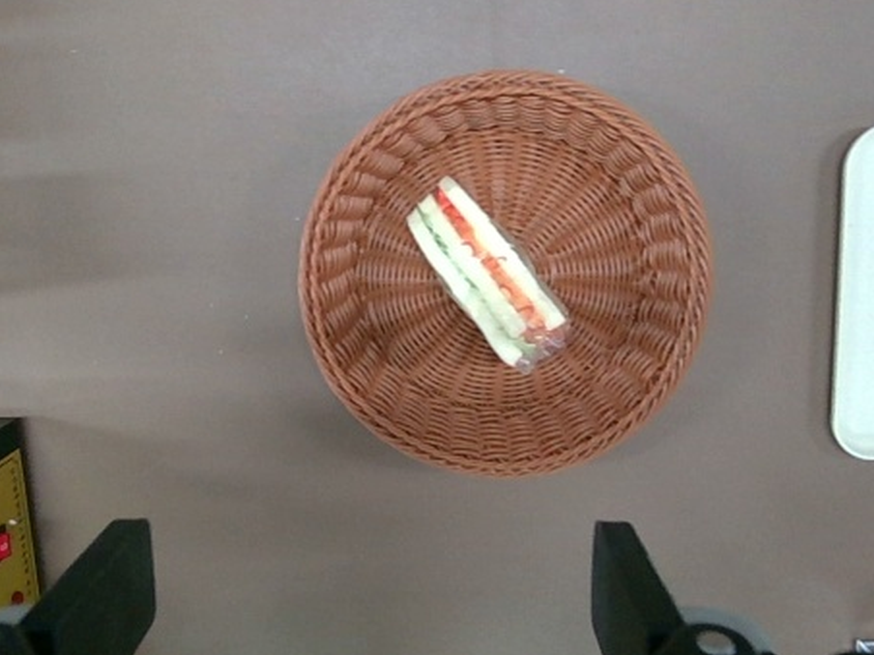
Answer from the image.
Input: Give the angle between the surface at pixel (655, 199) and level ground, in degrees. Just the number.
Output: 64
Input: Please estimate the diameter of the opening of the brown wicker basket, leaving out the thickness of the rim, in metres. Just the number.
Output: 0.273
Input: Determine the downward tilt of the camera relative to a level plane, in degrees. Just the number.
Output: 77
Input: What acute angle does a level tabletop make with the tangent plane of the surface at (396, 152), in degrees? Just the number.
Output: 60
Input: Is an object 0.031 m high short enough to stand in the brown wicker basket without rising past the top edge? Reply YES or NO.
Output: YES
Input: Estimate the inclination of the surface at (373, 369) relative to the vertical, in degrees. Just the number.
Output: 34
